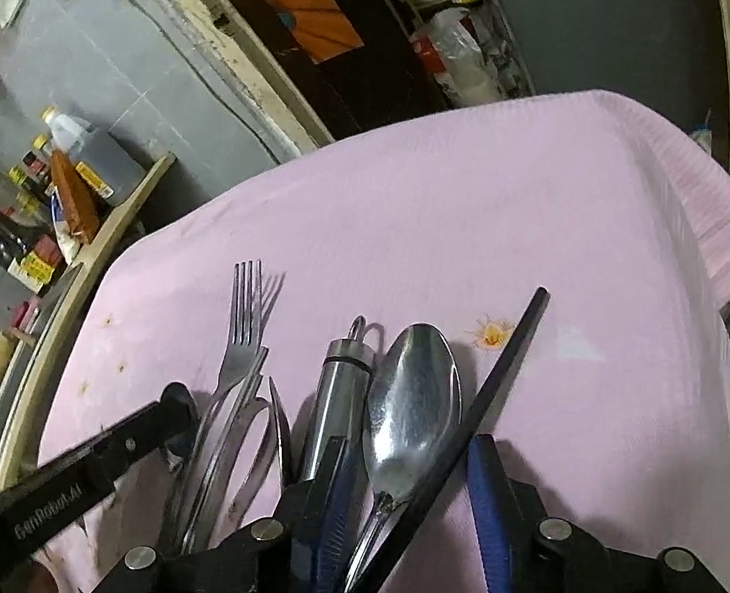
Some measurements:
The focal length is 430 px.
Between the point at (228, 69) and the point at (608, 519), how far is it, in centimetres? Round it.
~68 centimetres

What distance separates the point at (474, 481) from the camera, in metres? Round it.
~0.10 metres

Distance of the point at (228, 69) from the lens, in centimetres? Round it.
~56 centimetres

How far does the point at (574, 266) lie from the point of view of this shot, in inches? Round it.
~5 inches

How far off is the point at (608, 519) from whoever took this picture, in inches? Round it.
~3 inches

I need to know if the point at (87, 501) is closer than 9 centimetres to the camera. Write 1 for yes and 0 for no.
0

